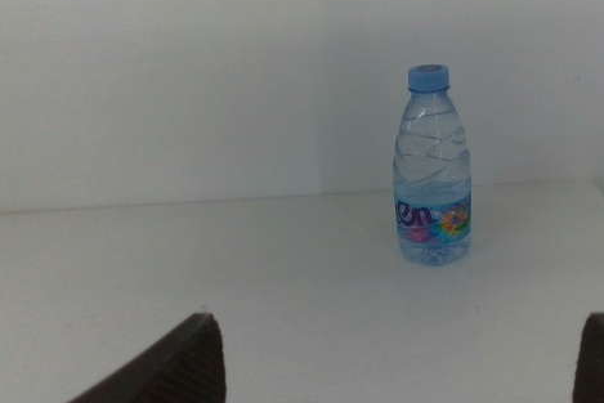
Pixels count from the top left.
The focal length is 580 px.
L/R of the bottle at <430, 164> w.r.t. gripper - Right
